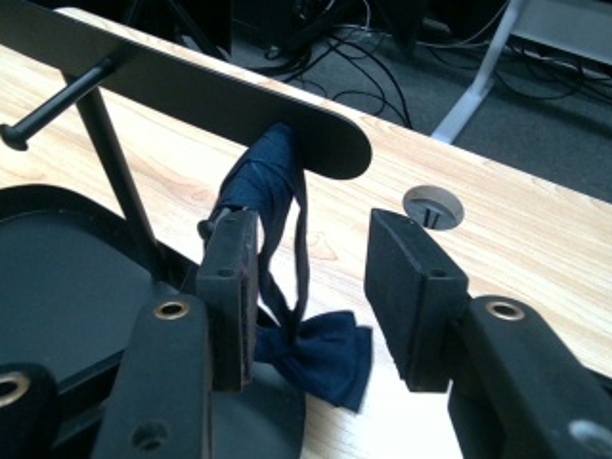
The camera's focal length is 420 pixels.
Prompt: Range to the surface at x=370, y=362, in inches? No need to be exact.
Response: Roughly 9 in.

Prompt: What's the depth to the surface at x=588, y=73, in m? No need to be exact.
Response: Roughly 1.61 m.

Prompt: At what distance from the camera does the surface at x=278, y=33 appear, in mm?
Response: Roughly 1494 mm.

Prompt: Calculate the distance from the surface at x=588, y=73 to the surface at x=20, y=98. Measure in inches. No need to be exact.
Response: Roughly 73 in.

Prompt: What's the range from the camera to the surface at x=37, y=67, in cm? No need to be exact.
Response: Roughly 44 cm.

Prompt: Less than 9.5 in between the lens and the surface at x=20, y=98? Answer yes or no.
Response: No.

